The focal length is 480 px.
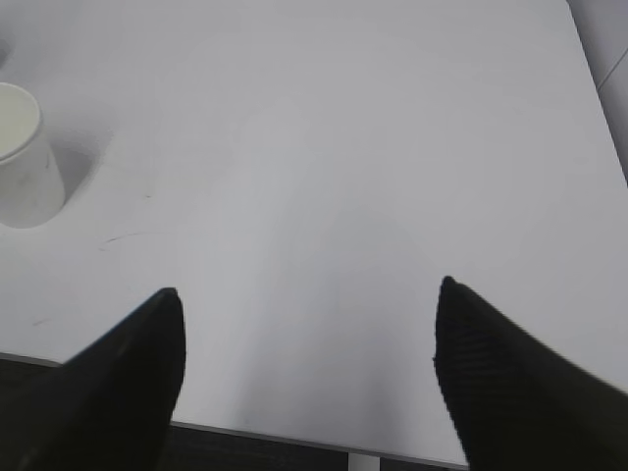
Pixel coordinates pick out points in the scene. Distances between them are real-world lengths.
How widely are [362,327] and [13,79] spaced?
0.40 m

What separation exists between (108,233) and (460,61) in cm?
41.3

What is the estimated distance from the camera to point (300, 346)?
0.34 m

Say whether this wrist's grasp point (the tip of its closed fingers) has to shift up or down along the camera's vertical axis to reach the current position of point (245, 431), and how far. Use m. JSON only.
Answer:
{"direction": "down", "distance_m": 0.111}

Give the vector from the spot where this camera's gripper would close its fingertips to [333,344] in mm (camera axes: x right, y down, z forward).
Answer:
(13, 66, 225)

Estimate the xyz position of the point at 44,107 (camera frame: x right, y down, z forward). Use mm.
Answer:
(-248, -101, 444)

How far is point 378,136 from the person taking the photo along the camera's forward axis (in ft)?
1.53

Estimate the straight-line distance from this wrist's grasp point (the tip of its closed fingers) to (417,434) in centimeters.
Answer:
23.9

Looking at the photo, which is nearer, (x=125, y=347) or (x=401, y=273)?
(x=125, y=347)

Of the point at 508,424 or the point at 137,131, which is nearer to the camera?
the point at 508,424

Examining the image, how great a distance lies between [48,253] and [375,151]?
28.7cm

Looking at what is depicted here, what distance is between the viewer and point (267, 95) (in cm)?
48.4

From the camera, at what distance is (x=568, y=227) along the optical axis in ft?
1.41

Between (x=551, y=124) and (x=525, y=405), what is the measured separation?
1.612ft

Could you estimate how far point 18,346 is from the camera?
0.32 meters

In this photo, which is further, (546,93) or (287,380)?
(546,93)

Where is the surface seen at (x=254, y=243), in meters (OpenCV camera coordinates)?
(-0.049, 0.021, 0.386)

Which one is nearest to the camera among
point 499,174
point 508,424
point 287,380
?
point 508,424

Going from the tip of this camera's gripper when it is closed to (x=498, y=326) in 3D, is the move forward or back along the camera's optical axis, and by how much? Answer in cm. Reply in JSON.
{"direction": "back", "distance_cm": 2.5}

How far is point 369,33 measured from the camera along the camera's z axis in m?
0.56

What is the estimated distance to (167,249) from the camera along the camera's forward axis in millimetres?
375

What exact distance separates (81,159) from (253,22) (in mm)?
253

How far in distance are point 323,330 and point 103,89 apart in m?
0.31

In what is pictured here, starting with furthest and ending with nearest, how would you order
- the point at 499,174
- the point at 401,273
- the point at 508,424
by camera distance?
1. the point at 499,174
2. the point at 401,273
3. the point at 508,424

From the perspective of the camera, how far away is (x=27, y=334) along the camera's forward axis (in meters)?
0.33

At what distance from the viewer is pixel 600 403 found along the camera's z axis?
71 mm

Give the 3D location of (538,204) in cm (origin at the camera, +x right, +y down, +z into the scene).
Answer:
(20.1, -1.2, 44.0)
